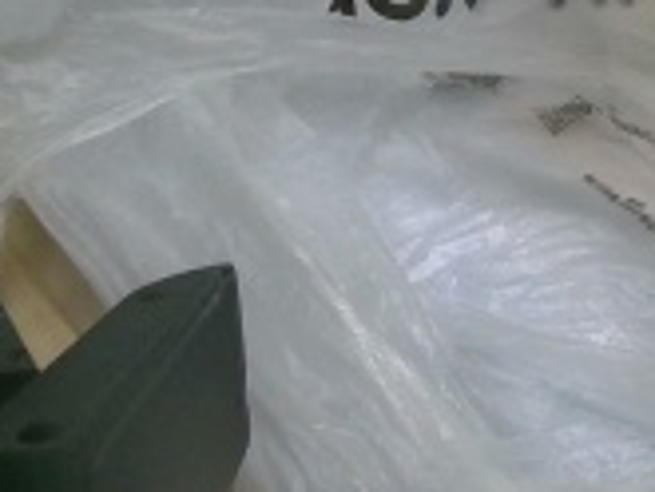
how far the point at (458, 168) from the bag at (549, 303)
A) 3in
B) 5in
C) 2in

C) 2in

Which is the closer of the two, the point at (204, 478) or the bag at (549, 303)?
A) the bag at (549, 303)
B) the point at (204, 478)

B) the point at (204, 478)

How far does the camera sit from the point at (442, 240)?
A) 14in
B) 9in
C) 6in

B) 9in

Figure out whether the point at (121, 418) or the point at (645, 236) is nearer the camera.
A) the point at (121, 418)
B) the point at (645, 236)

A) the point at (121, 418)

